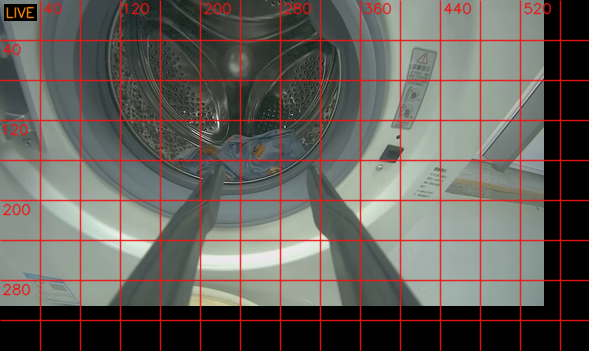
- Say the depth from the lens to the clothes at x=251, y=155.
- 41.2 centimetres
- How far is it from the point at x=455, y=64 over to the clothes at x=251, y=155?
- 32.2 centimetres
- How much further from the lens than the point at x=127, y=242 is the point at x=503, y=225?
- 75.3 centimetres
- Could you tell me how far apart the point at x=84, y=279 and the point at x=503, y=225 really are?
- 174.8 centimetres
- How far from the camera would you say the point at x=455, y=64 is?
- 18.9 centimetres
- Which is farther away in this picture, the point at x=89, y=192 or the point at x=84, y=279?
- the point at x=84, y=279
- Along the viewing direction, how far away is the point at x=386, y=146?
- 24.8 centimetres
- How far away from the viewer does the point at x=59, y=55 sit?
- 17.3 centimetres
